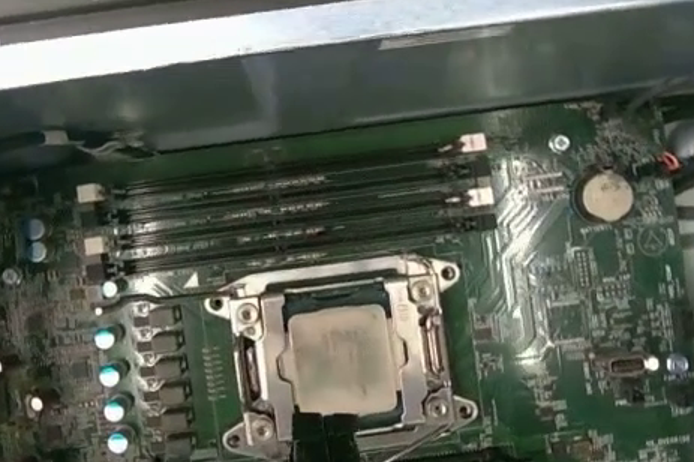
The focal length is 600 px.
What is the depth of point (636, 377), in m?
0.236
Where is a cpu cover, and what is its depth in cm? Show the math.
Pixel: (424, 348)
Endpoints: (235, 374), (445, 346)
Apparent size = √((445 − 235)² + (374 − 346)²) = 212 px
Physical size ≈ 8.3 cm
Depth = focal length × physical size / apparent size = 600 × 8.3 / 212 = 23.5 cm
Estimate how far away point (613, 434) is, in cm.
23.8
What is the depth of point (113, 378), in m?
0.232
